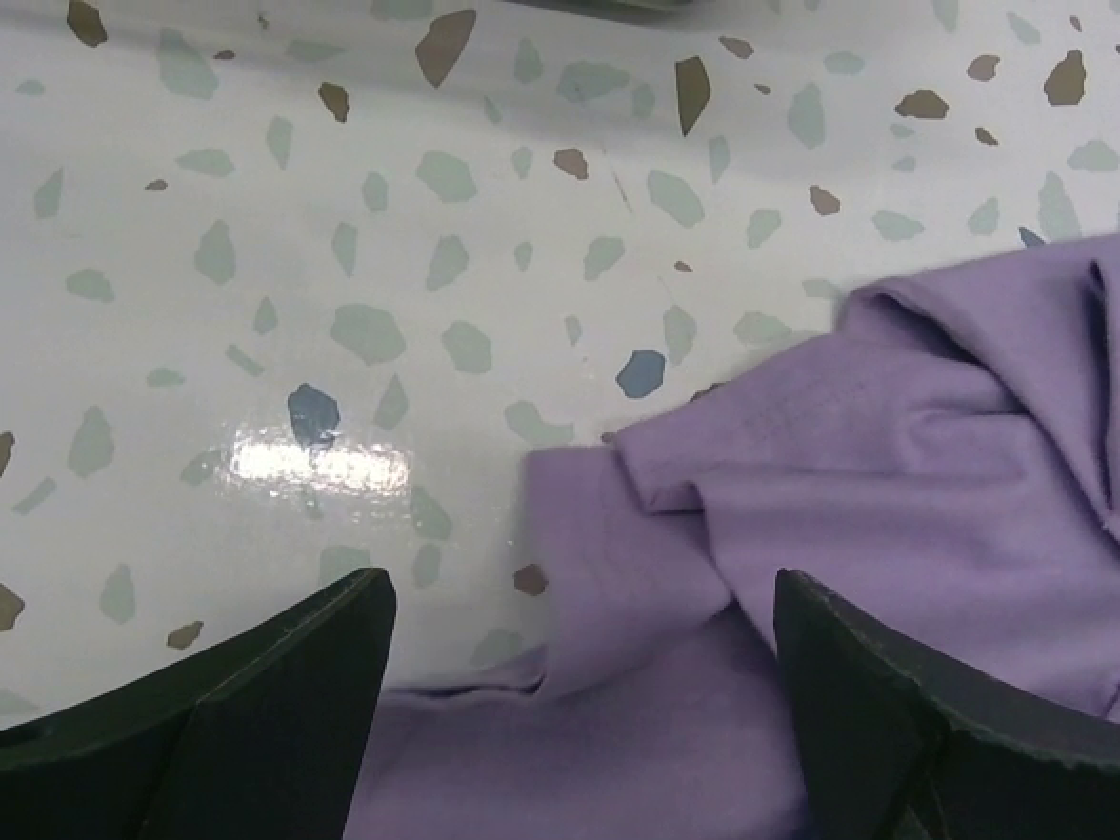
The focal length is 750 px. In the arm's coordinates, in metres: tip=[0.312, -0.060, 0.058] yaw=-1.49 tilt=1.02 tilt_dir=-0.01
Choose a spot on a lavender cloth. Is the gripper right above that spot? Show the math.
Lavender cloth: at (987, 458)
Spot straight below the gripper: (561, 587)
Gap right in the picture ≈ 0.122 m
Gap up in the picture ≈ 0.038 m
Picture right, in the arm's axes = (cos(yaw), sin(yaw)) = (cos(-1.49), sin(-1.49)) = (0.081, -0.997)
Picture up, in the arm's axes = (-sin(yaw), cos(yaw)) = (0.997, 0.081)
Move = gap right * picture right + gap up * picture up = 0.122 * (0.081, -0.997) + 0.038 * (0.997, 0.081) = (0.048, -0.119) m
New position = tip + move = (0.312, -0.060) + (0.048, -0.119) = (0.360, -0.179) m
Distance to move = sqrt(0.048^2 + (-0.119)^2) = 0.128 m
Lined up (within 0.02 m)? 0.128 >= 0.02, so no
